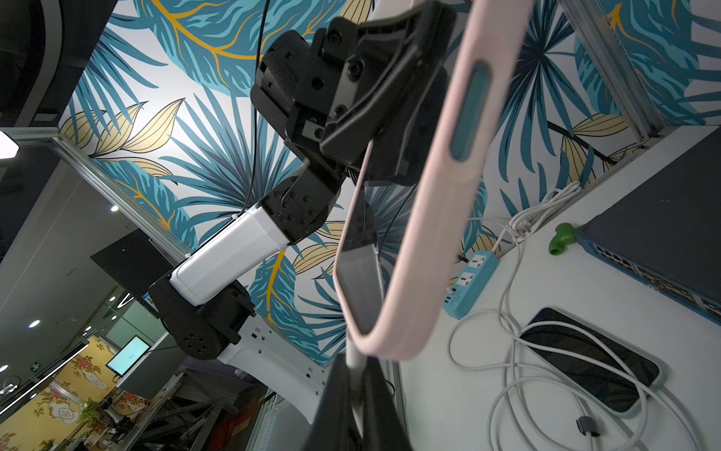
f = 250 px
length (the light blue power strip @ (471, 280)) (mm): 161
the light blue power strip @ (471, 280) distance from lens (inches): 22
